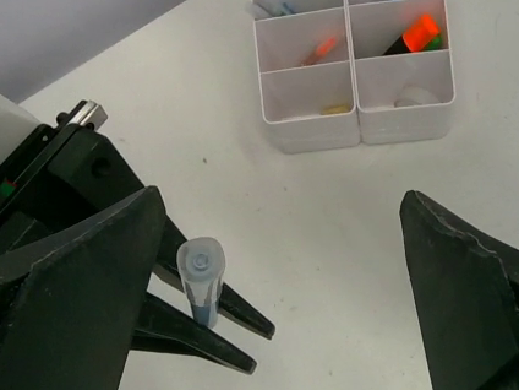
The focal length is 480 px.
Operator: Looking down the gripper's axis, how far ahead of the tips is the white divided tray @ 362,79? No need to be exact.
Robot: 0.28 meters
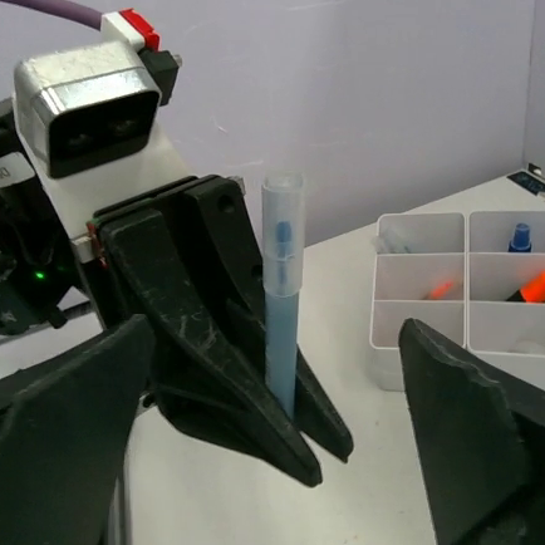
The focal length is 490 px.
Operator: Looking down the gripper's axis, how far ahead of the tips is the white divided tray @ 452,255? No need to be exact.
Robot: 0.26 meters
